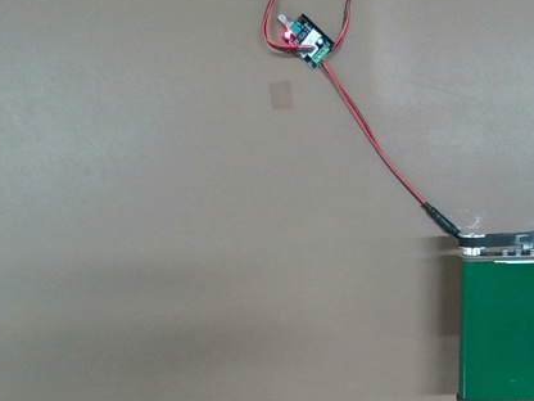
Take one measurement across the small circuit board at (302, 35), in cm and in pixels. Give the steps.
True size: about 6.6 cm
Edges: (280, 14), (325, 57)
Size in pixels = sqrt((325 - 280)^2 + (57 - 14)^2) = 62 px
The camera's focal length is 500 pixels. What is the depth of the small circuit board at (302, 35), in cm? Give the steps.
Distance from the camera = focal length * true size / size in pixels = 500 * 6.6 / 62 = 53.2 cm
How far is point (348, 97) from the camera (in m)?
0.55
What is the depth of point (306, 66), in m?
0.54
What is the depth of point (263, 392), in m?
0.59
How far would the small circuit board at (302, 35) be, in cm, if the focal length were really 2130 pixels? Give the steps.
Distance from the camera = focal length * true size / size in pixels = 2130 * 6.6 / 62 = 226.7 cm
